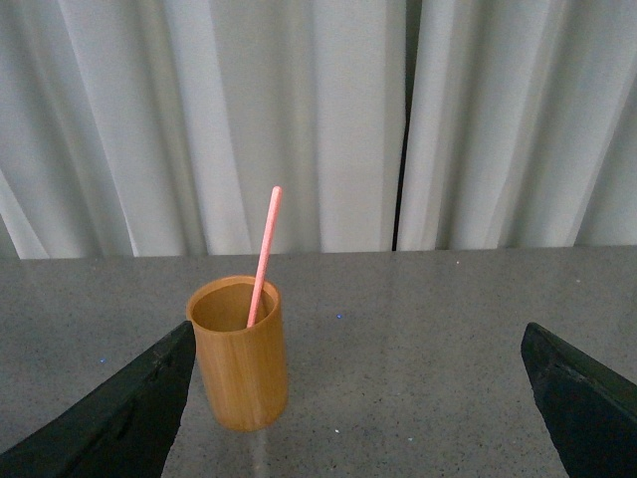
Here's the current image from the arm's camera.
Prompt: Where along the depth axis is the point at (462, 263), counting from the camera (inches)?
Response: 24.7 inches

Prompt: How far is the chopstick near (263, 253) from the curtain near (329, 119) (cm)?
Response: 27.1 centimeters

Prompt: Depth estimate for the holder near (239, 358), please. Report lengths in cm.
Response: 32.2 centimeters

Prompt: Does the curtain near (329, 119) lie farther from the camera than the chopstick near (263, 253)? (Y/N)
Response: Y

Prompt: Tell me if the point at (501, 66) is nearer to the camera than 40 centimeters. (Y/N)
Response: N

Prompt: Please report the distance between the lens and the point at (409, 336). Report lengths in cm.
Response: 48.6 centimeters

